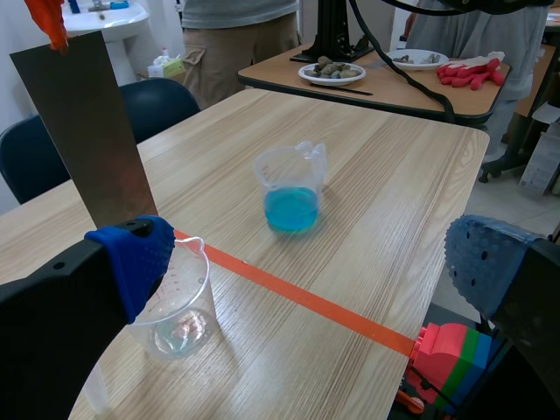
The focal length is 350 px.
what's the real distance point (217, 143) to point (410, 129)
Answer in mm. 386 millimetres
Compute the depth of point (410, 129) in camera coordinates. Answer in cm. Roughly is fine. 68 centimetres
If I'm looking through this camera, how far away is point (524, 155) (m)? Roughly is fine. 1.80 metres
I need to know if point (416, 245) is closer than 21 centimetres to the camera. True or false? False
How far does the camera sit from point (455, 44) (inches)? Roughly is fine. 42 inches
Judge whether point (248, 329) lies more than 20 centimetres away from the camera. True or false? True
